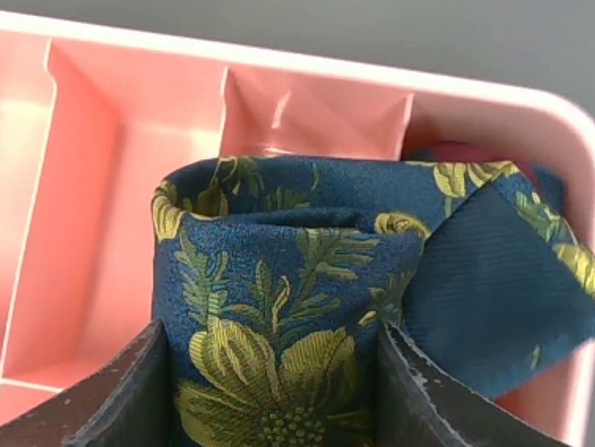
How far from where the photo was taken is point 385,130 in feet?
0.727

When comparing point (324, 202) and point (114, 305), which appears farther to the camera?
point (114, 305)

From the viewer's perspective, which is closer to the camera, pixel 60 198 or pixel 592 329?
pixel 592 329

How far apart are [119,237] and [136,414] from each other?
18.2 cm

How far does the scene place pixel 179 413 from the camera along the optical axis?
0.399 feet

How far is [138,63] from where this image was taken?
0.682ft

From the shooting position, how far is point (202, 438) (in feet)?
0.393

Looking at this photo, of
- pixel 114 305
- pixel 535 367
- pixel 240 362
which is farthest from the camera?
pixel 114 305

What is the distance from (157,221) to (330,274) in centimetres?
3.7

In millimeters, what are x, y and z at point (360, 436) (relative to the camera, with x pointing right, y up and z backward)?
(13, -43, -123)

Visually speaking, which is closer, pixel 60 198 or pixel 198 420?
pixel 198 420

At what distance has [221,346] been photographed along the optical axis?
11.6cm

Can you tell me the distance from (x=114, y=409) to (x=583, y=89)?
25.1cm

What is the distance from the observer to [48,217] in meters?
0.220

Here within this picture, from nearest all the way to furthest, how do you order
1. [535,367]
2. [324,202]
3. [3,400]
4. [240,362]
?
[240,362]
[324,202]
[535,367]
[3,400]

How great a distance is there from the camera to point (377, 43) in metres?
0.275

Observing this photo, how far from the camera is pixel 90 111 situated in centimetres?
24.0

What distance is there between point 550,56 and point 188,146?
0.532ft

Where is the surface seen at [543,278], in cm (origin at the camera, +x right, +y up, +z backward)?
(6.9, -1.6, -17.4)

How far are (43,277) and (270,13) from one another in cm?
14.9

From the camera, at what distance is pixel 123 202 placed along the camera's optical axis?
27.0cm

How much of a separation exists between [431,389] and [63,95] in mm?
172

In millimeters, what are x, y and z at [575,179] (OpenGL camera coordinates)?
(86, 14, -193)
